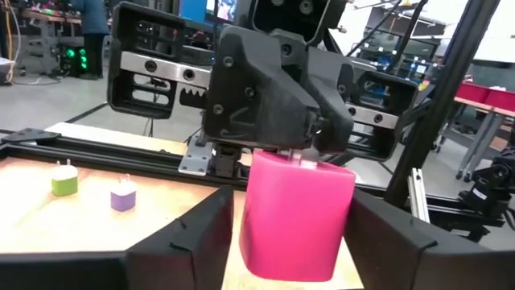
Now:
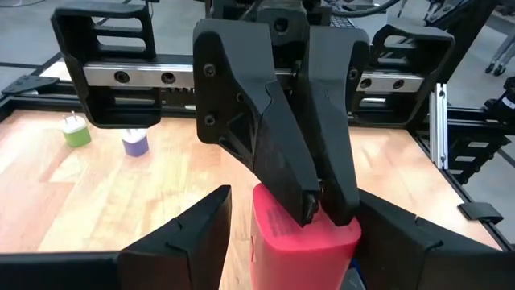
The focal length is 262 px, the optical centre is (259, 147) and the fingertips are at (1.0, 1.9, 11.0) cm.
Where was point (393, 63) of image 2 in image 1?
[373, 105]
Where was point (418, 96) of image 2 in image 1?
[395, 132]
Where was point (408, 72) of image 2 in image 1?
[385, 112]
